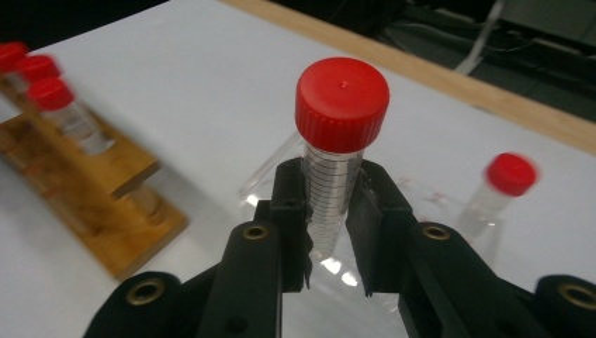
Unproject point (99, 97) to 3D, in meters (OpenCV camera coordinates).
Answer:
(-0.245, -0.088, 0.375)

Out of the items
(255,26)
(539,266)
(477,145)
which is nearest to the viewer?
(539,266)

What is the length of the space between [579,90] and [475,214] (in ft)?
6.04

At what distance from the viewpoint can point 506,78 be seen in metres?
1.53

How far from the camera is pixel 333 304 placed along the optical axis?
0.23 m

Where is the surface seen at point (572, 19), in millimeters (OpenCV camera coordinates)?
(1123, -610, 1243)

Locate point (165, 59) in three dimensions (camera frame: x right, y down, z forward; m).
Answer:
(-0.189, -0.155, 0.435)

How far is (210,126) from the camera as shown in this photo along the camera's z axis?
34.8cm

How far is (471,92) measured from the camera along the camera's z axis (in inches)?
17.03

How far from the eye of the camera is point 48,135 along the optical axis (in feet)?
0.70

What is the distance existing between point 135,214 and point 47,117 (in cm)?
9.6

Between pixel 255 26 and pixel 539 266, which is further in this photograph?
pixel 255 26

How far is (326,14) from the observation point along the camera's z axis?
145.6cm

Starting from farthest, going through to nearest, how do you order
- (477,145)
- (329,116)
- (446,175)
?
(477,145), (446,175), (329,116)

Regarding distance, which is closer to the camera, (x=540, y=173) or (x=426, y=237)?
(x=426, y=237)

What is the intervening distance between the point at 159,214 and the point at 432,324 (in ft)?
0.75

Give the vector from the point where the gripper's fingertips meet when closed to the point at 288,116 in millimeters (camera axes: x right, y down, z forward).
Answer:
(-19, -68, 249)

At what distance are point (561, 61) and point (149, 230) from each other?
2.15 meters

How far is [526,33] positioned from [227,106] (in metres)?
2.00

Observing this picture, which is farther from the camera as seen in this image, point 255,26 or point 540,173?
point 255,26

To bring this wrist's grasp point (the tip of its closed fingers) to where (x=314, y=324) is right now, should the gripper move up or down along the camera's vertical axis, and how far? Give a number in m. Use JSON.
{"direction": "down", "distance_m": 0.105}

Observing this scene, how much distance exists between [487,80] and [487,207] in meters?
1.64

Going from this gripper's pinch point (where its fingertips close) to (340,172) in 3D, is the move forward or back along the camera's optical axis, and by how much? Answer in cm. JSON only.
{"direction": "back", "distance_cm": 3.3}

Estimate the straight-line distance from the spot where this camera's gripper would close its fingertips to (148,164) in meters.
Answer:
0.14

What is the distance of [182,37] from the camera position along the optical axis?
477 millimetres

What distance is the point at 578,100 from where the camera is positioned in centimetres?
140.7

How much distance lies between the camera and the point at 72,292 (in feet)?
0.75
